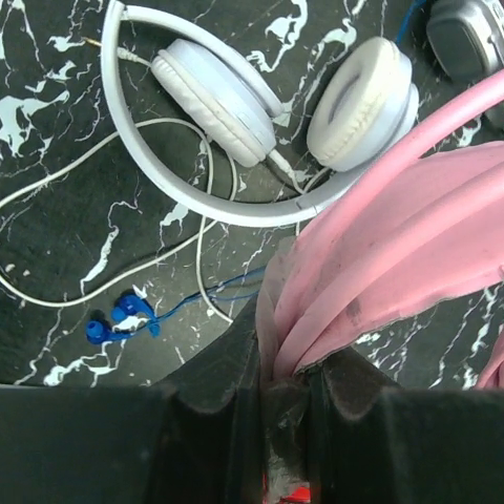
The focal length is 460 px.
Would shoving the white headphones leftward bring it closer to the middle of the picture? -> yes
Tallying items from right to left across the image, does the white headphones get tallied before the padded ear cup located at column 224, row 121? -> yes
